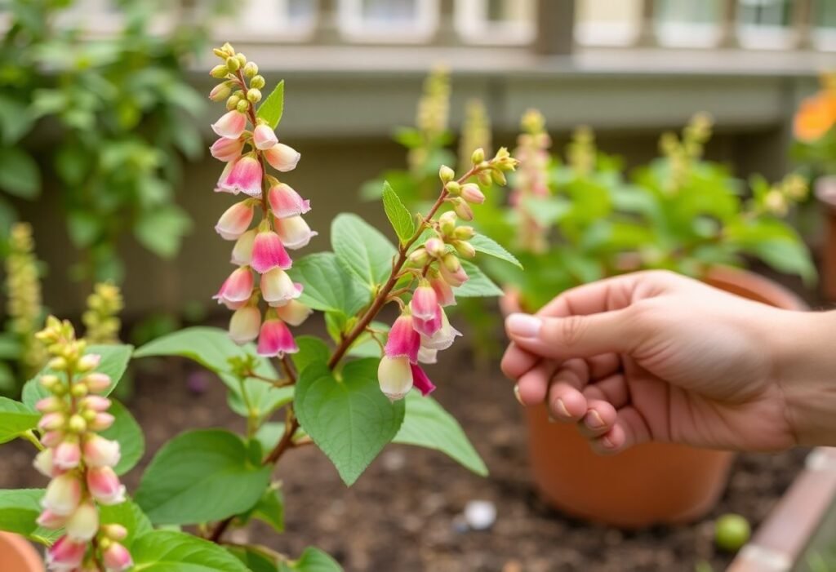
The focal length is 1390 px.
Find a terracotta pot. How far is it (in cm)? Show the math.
Position in the image: (638, 466)
Endpoints: (571, 513), (799, 298)
Apparent size = sqrt((799 - 571)**2 + (513 - 298)**2) = 313 px
True size ~ 26.2 cm
Depth = focal length * true size / apparent size = 1390 * 26.2 / 313 = 116.4 cm
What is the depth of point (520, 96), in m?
1.701
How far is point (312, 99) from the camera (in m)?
1.546
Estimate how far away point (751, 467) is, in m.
1.281
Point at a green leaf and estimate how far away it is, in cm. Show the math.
Position in the image: (217, 361)
Endpoints: (162, 336), (287, 400)
Apparent size = sqrt((287 - 162)**2 + (400 - 336)**2) = 140 px
True size ~ 7.7 cm
Depth = focal length * true size / apparent size = 1390 * 7.7 / 140 = 76.5 cm
